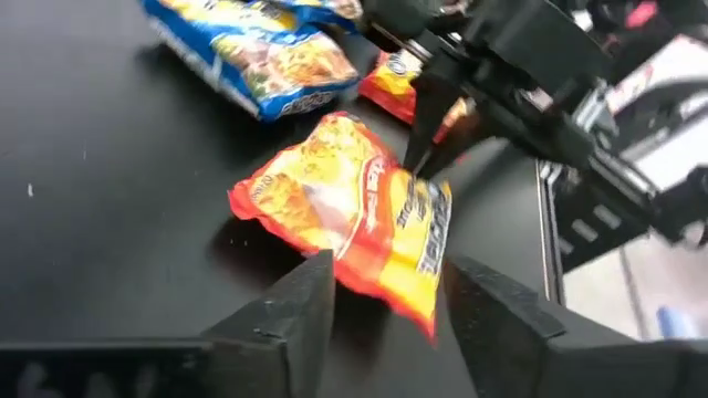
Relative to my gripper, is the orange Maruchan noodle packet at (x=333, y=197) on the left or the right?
Left.

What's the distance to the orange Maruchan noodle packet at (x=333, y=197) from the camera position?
About 7.3 inches.

